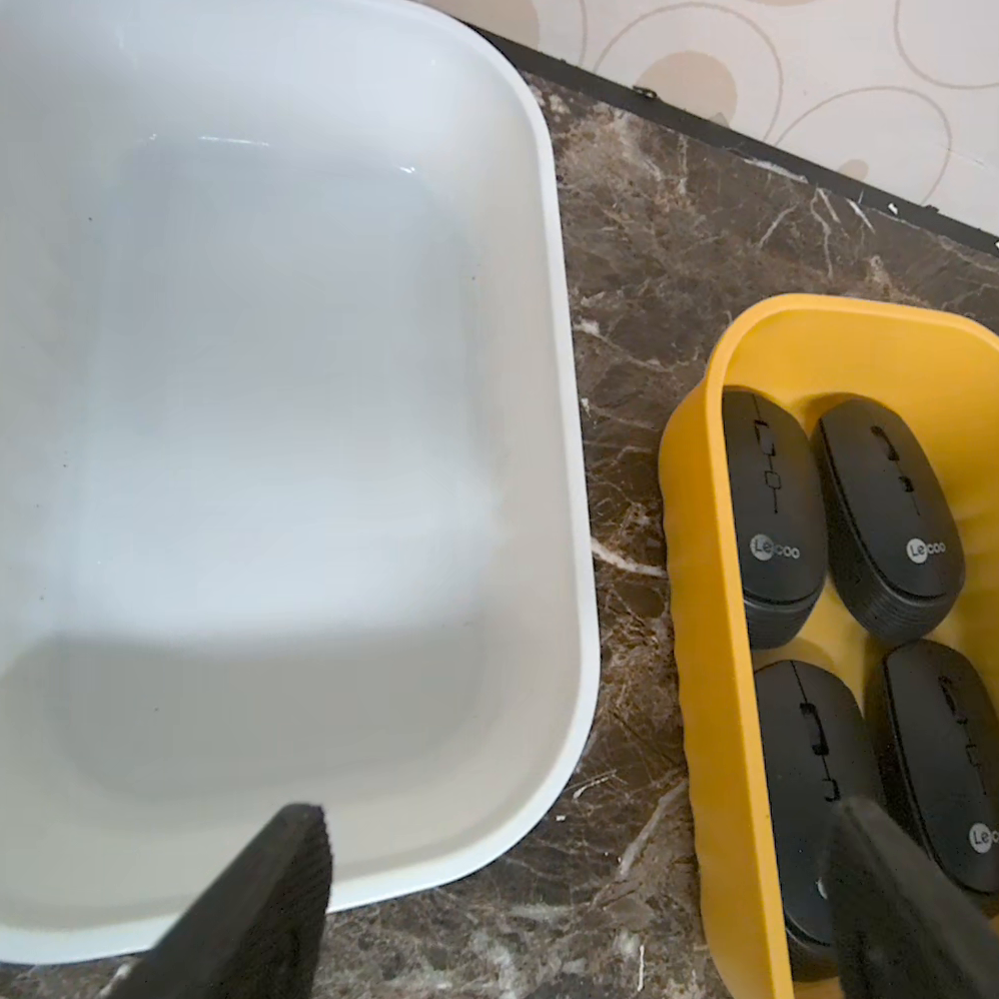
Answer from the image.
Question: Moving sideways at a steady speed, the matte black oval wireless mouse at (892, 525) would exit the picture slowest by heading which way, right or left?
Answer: Left.

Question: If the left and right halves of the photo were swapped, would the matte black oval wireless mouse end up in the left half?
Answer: Yes.

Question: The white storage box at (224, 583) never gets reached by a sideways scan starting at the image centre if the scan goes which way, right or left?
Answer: Right.

